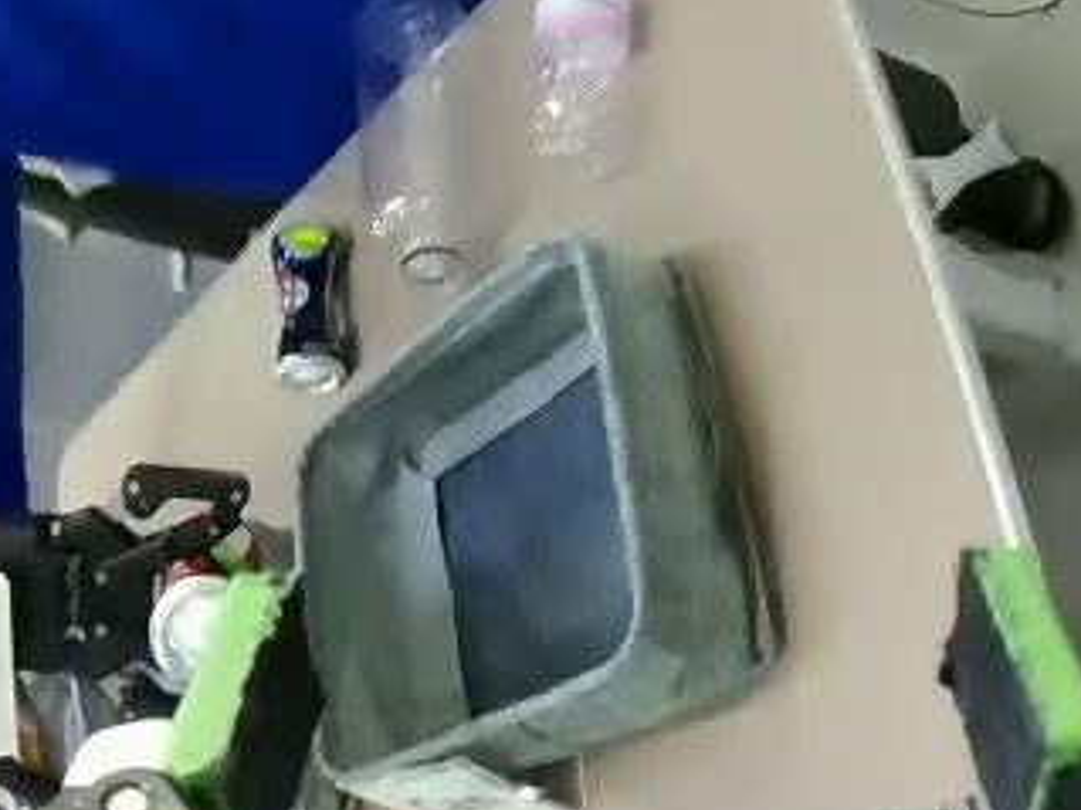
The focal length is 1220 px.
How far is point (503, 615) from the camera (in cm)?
67.4
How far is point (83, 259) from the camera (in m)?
4.661
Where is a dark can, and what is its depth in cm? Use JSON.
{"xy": [310, 245], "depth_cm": 91.5}
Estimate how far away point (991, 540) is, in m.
0.467
